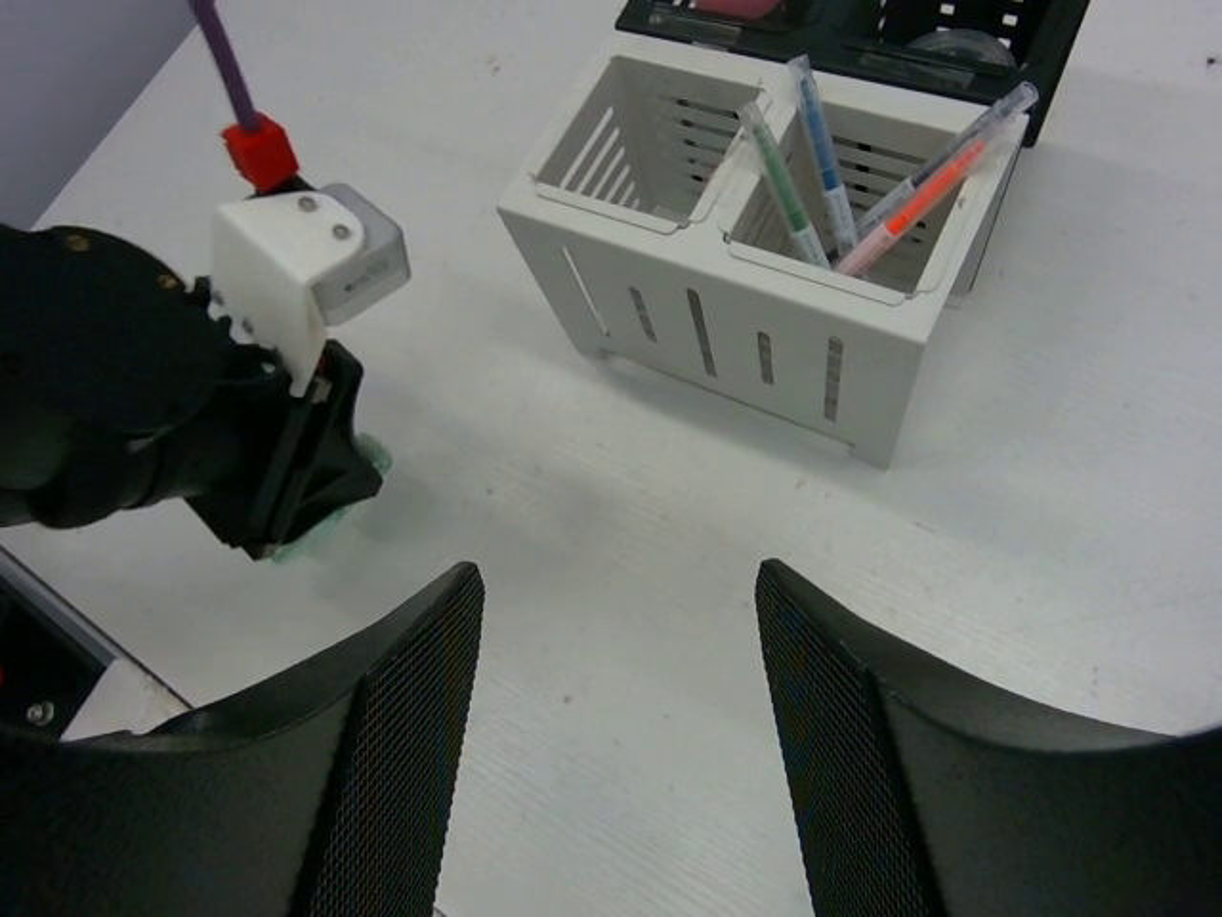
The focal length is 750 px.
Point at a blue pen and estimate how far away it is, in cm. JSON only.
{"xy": [804, 81], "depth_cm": 29.6}
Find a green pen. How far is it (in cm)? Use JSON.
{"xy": [778, 176], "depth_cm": 29.3}
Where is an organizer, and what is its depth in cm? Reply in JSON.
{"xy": [655, 224], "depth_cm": 29.8}
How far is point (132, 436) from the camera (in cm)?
19.5
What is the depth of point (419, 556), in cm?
41.9
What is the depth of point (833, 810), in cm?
9.7
